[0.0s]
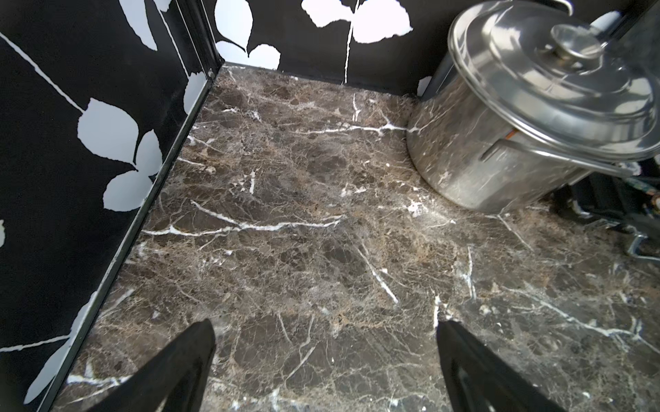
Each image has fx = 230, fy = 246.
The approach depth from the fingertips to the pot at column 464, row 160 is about 10 inches.
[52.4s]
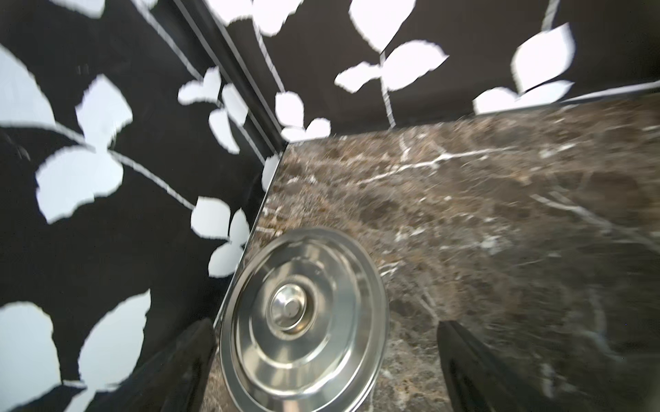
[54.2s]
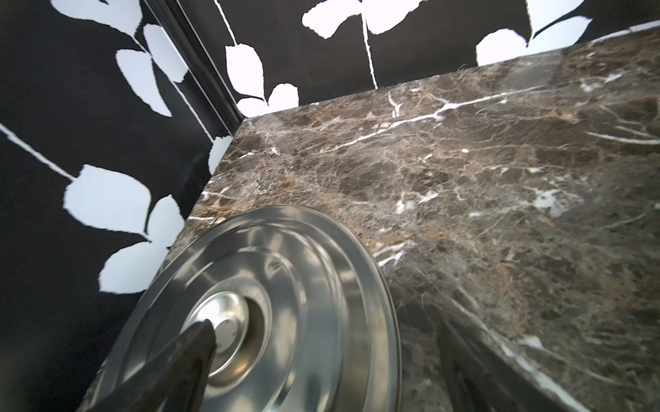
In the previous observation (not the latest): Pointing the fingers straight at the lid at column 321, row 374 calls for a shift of 0 inches left and 9 inches down.
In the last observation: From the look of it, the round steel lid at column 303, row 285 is 8 inches from the camera.
